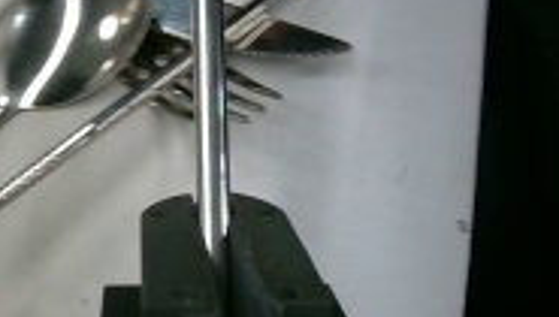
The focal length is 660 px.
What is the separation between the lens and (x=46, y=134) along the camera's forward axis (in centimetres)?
17.4

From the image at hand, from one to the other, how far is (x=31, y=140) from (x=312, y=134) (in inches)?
3.02

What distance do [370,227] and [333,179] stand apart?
0.051ft

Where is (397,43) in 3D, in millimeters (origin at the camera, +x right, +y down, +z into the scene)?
(32, -32, 197)

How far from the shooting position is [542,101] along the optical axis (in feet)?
0.858

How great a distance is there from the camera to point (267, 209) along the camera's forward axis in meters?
0.110

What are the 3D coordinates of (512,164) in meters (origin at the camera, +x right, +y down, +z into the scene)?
(0.078, 0.003, 0.246)

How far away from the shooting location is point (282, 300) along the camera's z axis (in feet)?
0.257

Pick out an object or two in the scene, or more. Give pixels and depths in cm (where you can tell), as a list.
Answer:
- steel spoon (80,19): 16.8 cm
- thin steel chopstick (203,52)

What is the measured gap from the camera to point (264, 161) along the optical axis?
0.177m

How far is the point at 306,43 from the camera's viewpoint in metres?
0.182

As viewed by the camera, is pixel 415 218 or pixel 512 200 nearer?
pixel 415 218

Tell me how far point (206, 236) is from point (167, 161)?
7.7 cm

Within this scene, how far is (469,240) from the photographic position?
174 mm

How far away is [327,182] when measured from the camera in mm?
176

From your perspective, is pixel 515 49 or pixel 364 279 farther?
pixel 515 49

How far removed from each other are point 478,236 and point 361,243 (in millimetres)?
75

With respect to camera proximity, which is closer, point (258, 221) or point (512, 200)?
point (258, 221)
